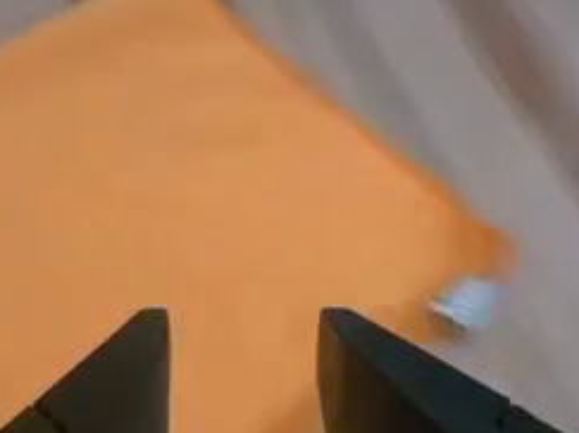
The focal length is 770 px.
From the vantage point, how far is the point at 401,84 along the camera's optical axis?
0.345 m

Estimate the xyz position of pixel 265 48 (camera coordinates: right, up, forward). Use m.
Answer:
(-0.011, 0.074, 0.340)

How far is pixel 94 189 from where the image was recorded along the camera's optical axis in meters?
0.277

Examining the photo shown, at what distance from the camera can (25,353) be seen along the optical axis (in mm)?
234

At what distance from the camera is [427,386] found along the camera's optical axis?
82 millimetres

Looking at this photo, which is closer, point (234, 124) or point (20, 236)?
point (20, 236)

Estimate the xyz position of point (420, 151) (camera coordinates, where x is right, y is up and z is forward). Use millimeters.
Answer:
(51, 27, 323)

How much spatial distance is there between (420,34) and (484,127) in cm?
5.9

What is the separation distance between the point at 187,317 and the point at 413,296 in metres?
0.080

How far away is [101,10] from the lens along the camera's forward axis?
13.22 inches

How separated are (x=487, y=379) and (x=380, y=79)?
0.458ft

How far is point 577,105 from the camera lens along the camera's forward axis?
35.8cm

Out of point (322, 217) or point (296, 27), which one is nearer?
point (322, 217)

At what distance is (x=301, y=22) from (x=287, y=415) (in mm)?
191

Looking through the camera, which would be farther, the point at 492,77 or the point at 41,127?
the point at 492,77

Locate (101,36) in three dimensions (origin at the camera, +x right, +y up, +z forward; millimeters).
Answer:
(-82, 78, 325)

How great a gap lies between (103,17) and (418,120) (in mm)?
143

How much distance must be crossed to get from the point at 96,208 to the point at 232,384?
0.266 feet

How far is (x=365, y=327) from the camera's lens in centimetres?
10.1

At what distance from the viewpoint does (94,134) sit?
29.3 cm

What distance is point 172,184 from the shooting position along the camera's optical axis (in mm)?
286
